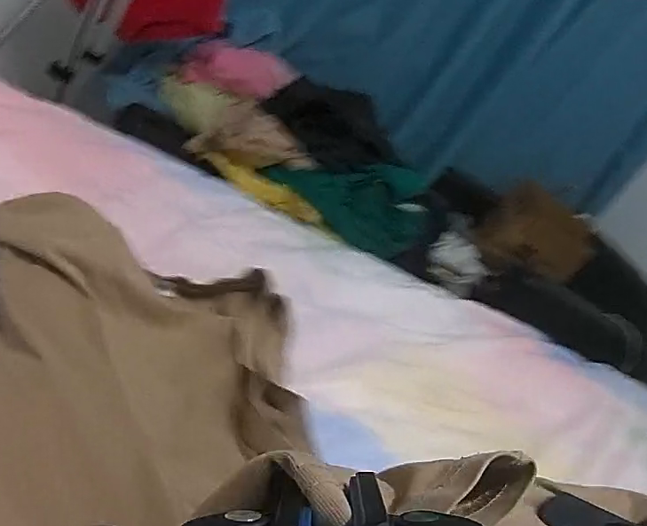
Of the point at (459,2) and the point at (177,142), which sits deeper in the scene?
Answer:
The point at (459,2)
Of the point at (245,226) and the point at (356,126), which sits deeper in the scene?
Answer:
The point at (356,126)
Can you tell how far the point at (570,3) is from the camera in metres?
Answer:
1.73 m
